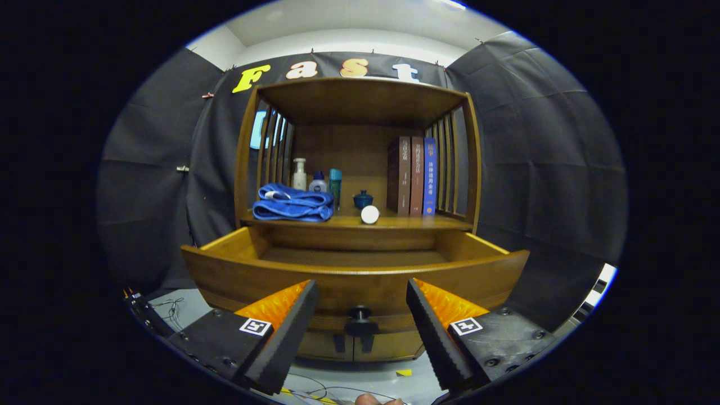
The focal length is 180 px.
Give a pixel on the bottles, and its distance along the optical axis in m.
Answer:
[318,179], 0.582 m

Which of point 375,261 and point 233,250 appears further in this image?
point 375,261

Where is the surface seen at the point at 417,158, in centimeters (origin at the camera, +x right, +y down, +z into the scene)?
(16.4, -18.2, 53.0)

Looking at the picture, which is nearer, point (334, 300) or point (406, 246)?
point (334, 300)

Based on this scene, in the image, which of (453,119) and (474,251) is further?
(453,119)

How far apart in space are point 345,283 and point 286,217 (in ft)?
0.823

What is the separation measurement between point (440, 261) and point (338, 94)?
0.572 metres

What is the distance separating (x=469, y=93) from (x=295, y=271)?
1450 millimetres

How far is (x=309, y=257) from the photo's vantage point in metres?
0.436

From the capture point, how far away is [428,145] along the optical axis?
52.0 cm

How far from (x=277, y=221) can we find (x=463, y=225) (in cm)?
40.4

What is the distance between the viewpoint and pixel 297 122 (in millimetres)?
602

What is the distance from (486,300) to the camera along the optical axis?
197 millimetres

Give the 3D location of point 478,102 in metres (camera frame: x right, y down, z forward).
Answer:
(0.736, -0.791, 0.806)

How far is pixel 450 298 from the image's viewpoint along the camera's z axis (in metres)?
0.098

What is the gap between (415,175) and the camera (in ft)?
1.765

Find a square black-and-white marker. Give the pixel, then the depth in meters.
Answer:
[255, 326], 0.059 meters

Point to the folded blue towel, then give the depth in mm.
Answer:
(293, 198), 397 mm

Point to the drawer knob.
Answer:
[360, 314]

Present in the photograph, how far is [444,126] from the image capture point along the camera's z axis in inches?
19.66

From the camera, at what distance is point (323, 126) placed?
0.657 meters
